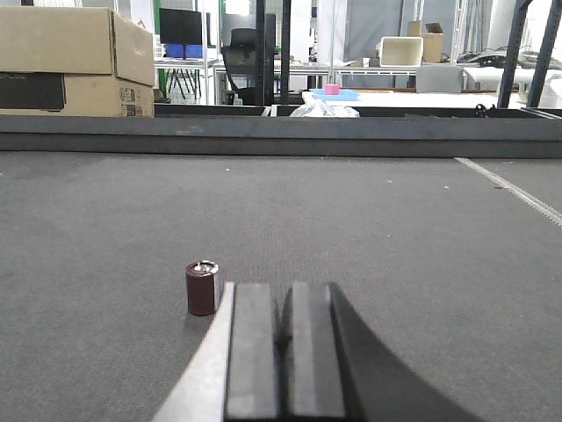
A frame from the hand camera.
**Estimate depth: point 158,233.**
55.4 cm

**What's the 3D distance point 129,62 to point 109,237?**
56.4 cm

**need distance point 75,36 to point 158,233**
55.9 cm

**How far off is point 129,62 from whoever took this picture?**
97.2 cm

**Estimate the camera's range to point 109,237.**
54.1 cm

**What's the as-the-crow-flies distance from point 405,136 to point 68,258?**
66.8 cm

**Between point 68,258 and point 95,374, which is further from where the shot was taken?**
Point 68,258

